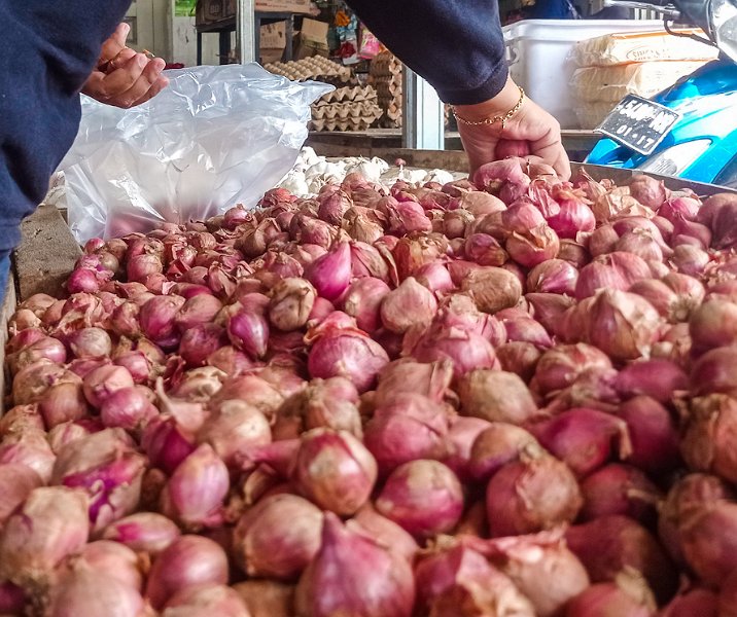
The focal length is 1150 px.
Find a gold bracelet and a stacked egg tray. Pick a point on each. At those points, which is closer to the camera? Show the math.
Gold bracelet: pixel (494, 118), depth ~ 134.6 cm
Stacked egg tray: pixel (314, 71), depth ~ 333.2 cm
Depths: 134.6 < 333.2
Answer: gold bracelet
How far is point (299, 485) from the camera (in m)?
0.832
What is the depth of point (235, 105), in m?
1.633
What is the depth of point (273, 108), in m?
1.645
